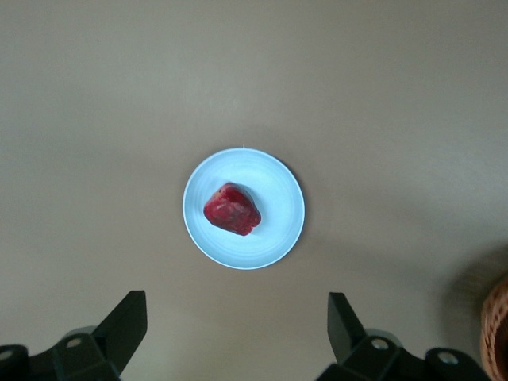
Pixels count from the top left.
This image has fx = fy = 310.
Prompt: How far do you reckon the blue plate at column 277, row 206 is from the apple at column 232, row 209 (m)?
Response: I get 0.087 m.

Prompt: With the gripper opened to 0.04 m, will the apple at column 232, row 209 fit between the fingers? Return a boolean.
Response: false

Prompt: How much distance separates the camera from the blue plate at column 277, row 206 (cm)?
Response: Close to 50.3 cm.

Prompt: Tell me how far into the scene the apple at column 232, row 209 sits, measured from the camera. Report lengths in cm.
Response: 44.9 cm from the camera.

